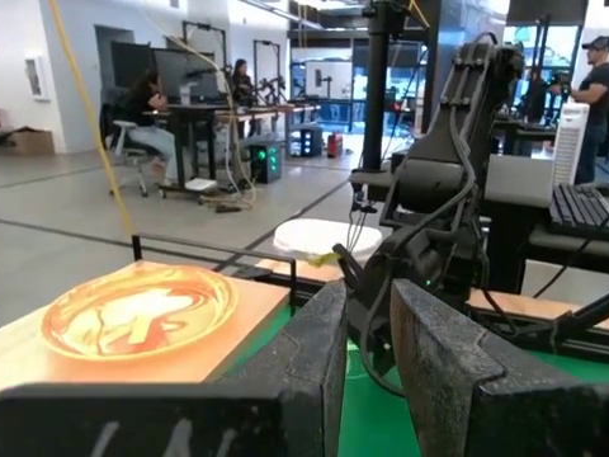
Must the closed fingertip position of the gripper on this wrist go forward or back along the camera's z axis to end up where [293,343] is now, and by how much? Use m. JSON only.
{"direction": "back", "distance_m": 0.038}

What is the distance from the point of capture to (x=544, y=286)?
0.769m

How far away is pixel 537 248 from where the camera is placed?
2.679 feet

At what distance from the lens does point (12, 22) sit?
5.047m

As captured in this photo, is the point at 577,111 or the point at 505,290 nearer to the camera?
the point at 505,290

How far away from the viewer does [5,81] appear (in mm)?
5270

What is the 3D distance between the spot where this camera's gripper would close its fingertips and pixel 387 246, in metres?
0.249

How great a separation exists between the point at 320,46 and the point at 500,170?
435.4cm

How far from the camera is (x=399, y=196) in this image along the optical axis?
41.2cm

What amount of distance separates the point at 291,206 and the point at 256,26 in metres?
2.581

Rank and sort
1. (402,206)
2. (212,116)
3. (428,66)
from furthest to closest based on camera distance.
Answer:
(212,116) → (428,66) → (402,206)

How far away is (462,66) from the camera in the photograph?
0.458 metres

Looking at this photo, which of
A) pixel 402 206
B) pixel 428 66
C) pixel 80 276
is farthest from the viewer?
pixel 80 276

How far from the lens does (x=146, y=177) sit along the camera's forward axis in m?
4.282

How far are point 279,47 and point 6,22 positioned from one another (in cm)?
320.7

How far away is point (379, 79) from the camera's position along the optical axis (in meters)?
0.962

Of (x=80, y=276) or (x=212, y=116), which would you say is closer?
(x=80, y=276)

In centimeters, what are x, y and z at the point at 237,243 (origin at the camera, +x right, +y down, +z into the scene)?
(-45.8, 10.2, 290.1)

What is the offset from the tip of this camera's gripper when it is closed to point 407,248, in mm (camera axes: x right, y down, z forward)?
(70, -3, 235)

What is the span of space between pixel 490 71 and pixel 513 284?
550mm

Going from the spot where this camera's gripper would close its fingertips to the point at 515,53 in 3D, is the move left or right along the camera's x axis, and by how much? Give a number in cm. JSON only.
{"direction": "right", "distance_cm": 24.6}

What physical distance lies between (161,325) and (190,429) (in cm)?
33.4

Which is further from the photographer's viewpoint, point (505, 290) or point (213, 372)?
point (505, 290)

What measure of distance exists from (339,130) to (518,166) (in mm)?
4060

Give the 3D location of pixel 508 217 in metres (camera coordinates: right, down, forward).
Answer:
(0.425, -0.023, 0.829)

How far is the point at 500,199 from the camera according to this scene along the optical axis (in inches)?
32.38

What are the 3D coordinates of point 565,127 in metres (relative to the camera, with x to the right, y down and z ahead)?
(1.763, -0.683, 2.652)
